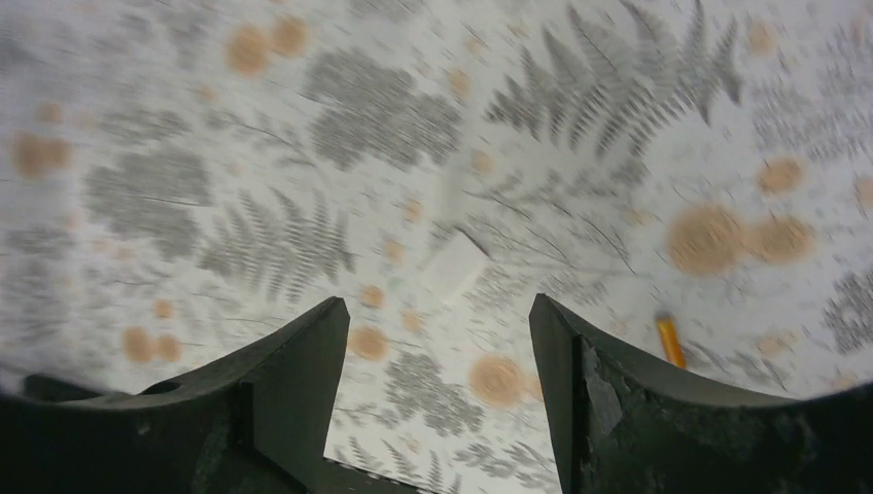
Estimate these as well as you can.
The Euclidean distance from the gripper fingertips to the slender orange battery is 21 centimeters.
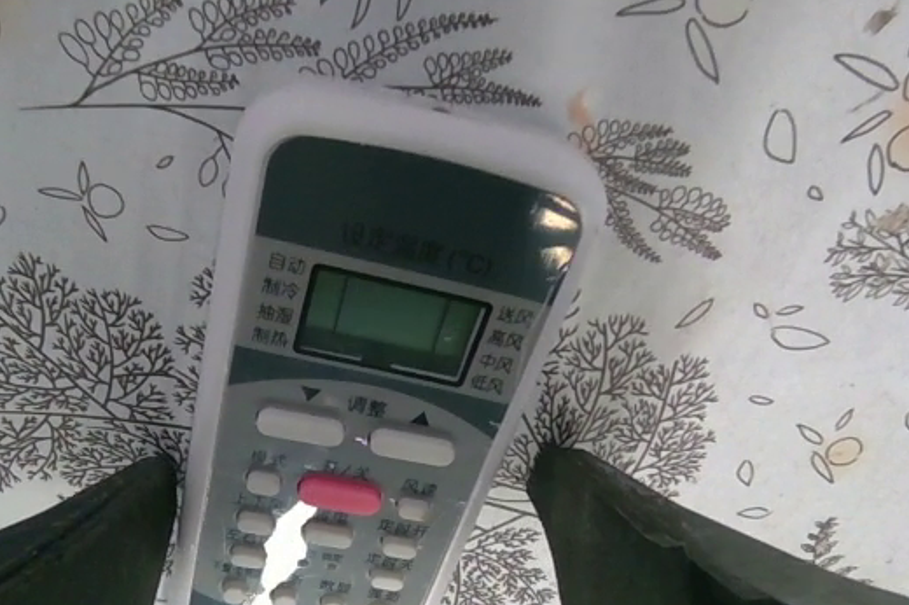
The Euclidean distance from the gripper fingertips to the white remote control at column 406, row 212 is 6 centimeters.
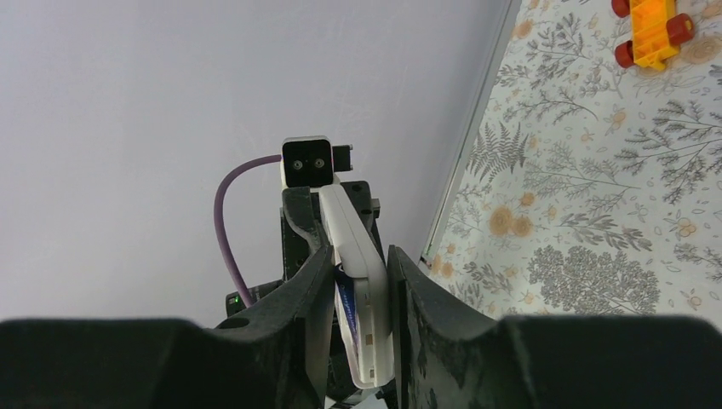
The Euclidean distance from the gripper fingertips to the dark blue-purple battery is 2 centimeters.
